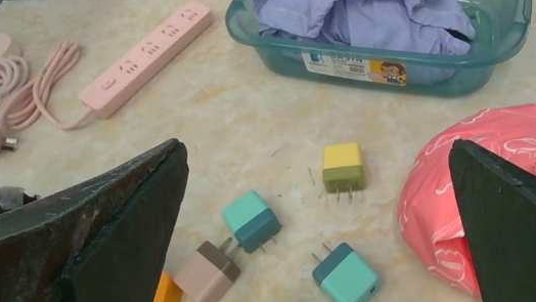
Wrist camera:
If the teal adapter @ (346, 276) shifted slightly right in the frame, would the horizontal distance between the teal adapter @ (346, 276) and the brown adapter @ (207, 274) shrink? No
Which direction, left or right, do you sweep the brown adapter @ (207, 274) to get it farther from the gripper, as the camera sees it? Left
